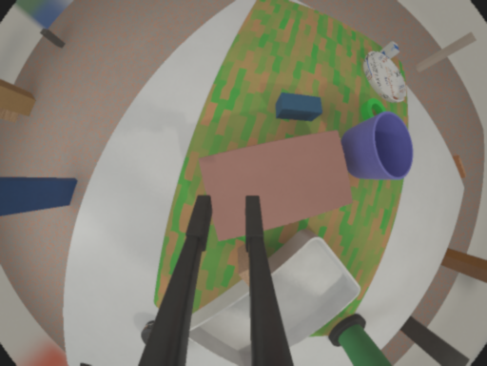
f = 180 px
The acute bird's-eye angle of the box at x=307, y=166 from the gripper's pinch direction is 14 deg.
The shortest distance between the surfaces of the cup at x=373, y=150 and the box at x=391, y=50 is 9 inches.
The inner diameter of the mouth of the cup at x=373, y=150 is 3 inches.
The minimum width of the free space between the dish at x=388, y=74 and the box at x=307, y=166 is 7 inches.
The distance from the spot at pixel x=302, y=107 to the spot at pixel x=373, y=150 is 4 inches.
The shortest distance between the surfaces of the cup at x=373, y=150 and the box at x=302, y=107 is 2 inches.
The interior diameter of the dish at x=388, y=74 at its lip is 5 inches.
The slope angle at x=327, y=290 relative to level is 0 deg.
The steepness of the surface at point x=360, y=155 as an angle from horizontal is 89 deg.
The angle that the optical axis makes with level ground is 87 deg.
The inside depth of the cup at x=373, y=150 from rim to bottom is 3 inches.
